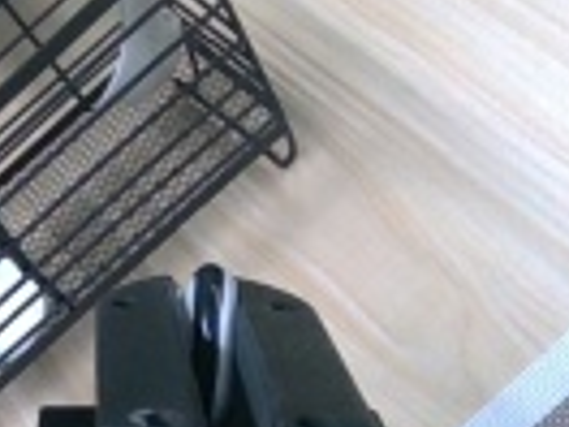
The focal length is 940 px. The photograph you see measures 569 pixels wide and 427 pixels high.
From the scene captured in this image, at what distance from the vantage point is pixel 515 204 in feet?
1.116

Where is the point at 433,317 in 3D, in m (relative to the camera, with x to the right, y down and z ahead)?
(0.048, 0.035, 0.328)

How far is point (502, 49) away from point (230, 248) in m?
0.123

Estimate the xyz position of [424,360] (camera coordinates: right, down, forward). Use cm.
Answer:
(4.5, 4.9, 32.2)

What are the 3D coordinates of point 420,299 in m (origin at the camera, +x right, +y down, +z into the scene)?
(0.044, 0.030, 0.333)

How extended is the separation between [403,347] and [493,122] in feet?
0.295

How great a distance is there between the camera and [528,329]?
31.7 centimetres

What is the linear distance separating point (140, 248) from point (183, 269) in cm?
3.3

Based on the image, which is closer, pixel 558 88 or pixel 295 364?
pixel 295 364

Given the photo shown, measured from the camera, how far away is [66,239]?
0.383 m

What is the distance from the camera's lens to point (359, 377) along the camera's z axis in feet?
1.065

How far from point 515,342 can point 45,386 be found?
0.173 meters

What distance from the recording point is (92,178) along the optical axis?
1.312 ft

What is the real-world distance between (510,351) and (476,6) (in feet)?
0.462

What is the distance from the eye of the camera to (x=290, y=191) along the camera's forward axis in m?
0.369

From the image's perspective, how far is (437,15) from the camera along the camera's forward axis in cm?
38.9

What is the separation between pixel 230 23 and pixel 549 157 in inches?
4.70

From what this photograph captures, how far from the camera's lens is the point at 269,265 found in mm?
357

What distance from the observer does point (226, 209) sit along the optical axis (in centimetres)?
37.4
